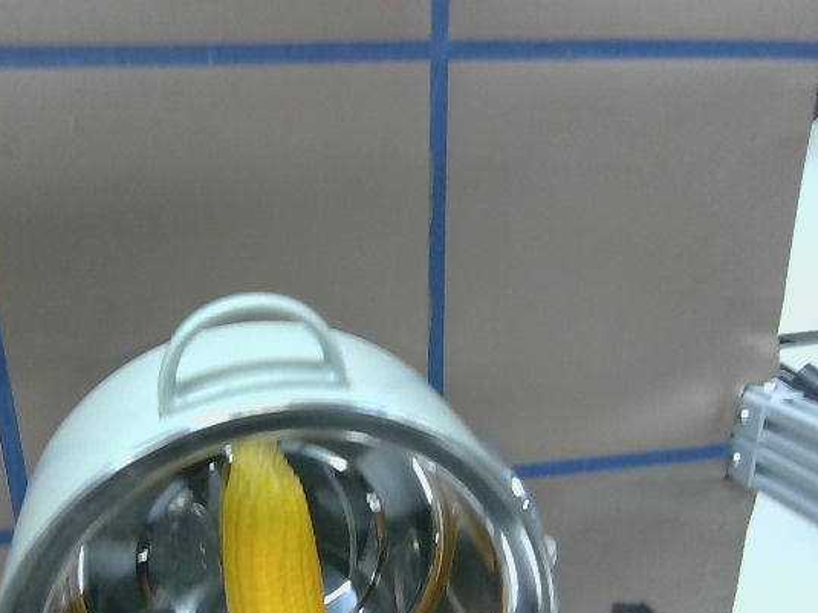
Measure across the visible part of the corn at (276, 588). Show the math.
Physical span ≈ 4.5 cm
Edge pixels: (227, 595), (321, 582)
Apparent span = √((321 - 227)² + (595 - 582)²) = 95 px
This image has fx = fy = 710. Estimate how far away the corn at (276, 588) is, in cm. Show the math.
Distance from the camera = focal length × physical span / apparent span = 710 × 4.5 / 95 = 33.6 cm
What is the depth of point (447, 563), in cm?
36.3
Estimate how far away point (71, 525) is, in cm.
24.9
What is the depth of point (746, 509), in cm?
49.4
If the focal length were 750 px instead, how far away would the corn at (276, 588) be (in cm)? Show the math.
Distance from the camera = focal length × physical span / apparent span = 750 × 4.5 / 95 = 35.5 cm
